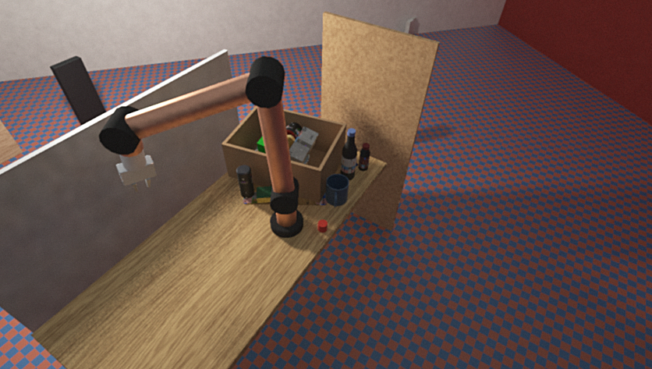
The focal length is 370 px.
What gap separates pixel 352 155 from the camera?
4.729ft

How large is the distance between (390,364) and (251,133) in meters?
1.292

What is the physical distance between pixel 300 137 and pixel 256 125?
0.252m

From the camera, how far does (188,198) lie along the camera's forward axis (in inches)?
75.74

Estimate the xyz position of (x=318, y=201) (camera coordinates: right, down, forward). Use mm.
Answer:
(-29, 65, 1435)

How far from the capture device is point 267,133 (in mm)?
1024

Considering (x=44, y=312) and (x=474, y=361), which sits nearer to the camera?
(x=44, y=312)

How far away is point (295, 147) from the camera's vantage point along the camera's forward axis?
145.3 centimetres

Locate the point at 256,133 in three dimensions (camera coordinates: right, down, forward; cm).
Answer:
(-30.7, -22.7, 163.7)

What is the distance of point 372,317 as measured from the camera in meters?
1.992

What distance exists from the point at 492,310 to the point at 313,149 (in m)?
1.337

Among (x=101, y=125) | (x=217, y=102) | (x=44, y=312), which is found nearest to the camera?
(x=217, y=102)

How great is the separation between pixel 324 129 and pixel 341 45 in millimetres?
481

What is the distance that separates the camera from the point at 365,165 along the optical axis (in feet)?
5.101

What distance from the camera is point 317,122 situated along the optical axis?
1.549 metres

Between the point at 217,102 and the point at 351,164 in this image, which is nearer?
the point at 217,102

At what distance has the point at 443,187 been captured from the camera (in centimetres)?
269.5
